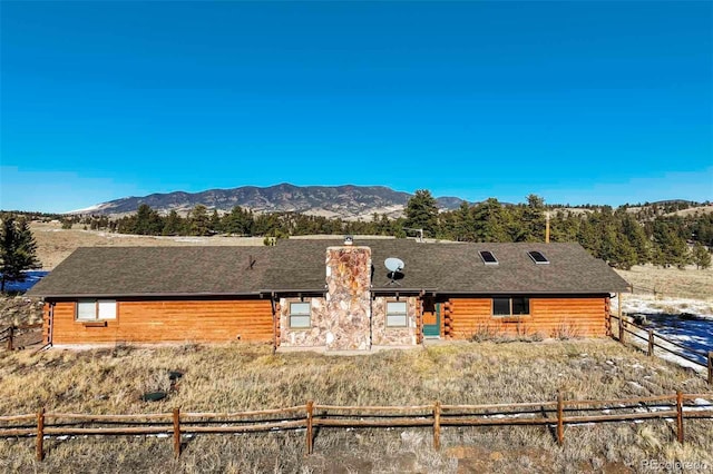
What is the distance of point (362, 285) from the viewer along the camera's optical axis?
17.7 m

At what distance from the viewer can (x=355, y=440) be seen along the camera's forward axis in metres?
9.66

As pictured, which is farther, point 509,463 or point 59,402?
point 59,402

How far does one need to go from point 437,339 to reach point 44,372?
16806 mm

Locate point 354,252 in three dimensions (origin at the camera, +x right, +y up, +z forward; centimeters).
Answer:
(-8, -72, 1778)

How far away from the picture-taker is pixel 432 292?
59.0 feet

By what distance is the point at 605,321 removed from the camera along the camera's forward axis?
19.6 meters

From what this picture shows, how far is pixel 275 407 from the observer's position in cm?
1103

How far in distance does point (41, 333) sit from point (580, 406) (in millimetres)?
25969

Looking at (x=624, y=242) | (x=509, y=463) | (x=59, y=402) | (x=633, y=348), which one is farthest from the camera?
(x=624, y=242)

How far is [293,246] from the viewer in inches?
900

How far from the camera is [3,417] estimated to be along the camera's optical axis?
904 centimetres

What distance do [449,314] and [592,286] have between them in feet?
24.6

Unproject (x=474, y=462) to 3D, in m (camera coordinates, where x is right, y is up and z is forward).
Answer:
(2.72, -5.22, 8.64)

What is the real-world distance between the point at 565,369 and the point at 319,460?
34.3ft

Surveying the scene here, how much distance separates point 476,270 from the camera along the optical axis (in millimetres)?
20641

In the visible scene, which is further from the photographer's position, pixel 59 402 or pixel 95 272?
pixel 95 272

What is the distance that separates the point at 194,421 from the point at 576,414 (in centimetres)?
1096

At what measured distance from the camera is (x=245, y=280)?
19.2 metres

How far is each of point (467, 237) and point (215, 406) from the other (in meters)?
61.3

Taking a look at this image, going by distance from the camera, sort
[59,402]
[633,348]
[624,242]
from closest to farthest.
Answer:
[59,402], [633,348], [624,242]

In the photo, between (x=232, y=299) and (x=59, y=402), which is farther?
(x=232, y=299)

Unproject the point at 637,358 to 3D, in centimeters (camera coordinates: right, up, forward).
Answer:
(1185, -514, 1573)
